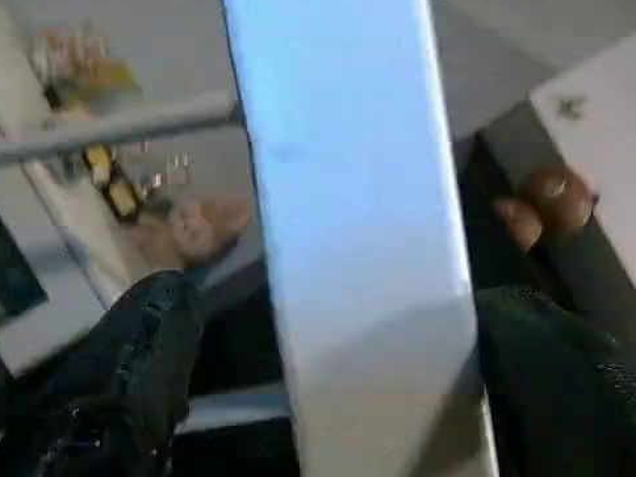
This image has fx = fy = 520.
<question>Is the point at [436, 457] at less than 150 mm from the camera? Reply YES or NO.</question>
<answer>YES.</answer>
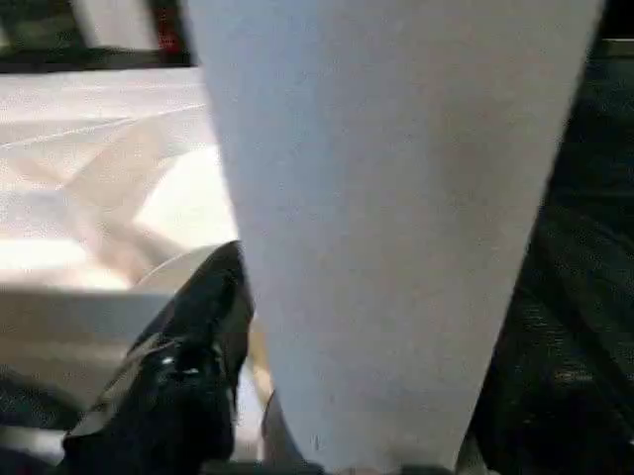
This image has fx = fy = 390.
<question>Is the point at [427, 355] at less than 100 mm from the camera? Reply YES or NO.</question>
<answer>YES.</answer>
